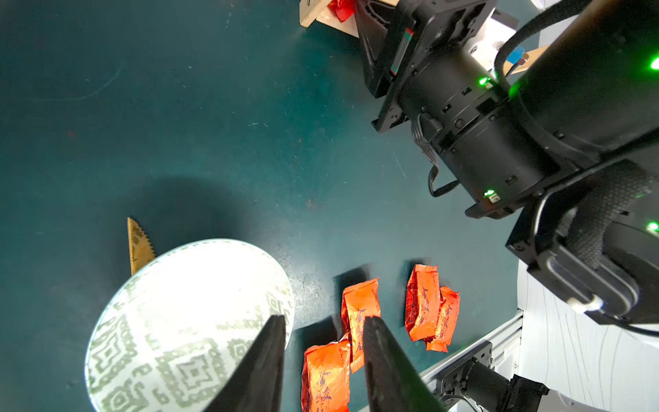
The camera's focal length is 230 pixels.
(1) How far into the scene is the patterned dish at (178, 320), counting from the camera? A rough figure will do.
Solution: ~17 cm
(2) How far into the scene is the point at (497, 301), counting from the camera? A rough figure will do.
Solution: ~52 cm
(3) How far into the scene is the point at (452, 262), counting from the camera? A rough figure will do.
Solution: ~41 cm
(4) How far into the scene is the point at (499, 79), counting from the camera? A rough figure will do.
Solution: ~15 cm
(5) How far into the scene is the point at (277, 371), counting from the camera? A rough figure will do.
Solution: ~8 cm
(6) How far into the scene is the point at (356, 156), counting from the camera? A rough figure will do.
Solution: ~27 cm
